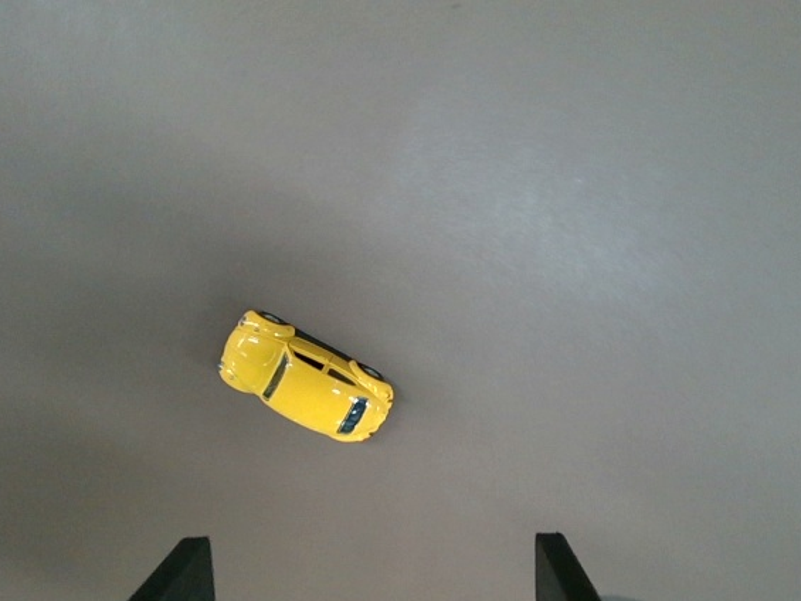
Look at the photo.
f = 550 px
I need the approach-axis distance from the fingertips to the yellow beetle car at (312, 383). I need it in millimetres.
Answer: Roughly 140 mm.
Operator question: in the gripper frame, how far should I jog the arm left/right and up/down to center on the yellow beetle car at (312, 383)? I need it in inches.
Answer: Move 1.7 in left and 0.8 in up.
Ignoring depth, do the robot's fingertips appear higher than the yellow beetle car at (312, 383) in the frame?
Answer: No.
